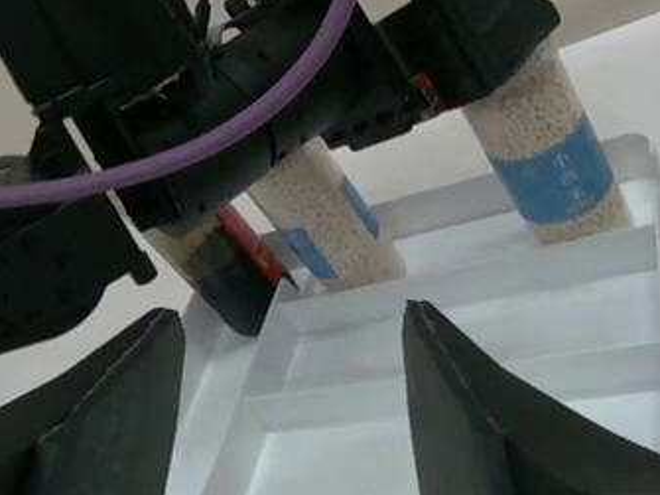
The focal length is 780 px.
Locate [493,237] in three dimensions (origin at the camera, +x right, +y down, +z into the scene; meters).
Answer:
(0.111, -0.007, 0.532)

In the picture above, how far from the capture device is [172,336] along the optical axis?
14.1cm

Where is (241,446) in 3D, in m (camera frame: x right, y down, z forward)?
(-0.056, 0.126, 0.494)

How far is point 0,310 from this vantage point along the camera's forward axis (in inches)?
10.79

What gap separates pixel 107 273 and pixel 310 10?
140 mm

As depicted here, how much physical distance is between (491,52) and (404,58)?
3.8 cm

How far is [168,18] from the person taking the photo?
0.896ft

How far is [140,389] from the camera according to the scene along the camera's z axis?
0.385 feet

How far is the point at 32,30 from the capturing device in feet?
0.860

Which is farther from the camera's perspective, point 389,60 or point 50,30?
point 389,60

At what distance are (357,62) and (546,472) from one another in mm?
283

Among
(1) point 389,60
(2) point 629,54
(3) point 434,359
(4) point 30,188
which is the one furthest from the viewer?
(2) point 629,54

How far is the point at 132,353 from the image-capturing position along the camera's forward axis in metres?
0.115

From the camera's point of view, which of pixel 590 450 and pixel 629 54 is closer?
pixel 590 450

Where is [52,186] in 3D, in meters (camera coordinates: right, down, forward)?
(-0.094, -0.021, 0.259)

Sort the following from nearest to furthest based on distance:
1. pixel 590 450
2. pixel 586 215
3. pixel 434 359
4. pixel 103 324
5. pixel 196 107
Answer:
pixel 590 450 < pixel 434 359 < pixel 196 107 < pixel 586 215 < pixel 103 324

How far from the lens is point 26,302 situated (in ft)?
0.909

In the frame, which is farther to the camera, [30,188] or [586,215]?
[586,215]

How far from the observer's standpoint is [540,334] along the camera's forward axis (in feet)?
1.478

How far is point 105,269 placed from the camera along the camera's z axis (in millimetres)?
285

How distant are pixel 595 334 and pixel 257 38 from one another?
247mm

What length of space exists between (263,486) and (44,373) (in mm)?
366

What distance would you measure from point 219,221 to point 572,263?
240 mm
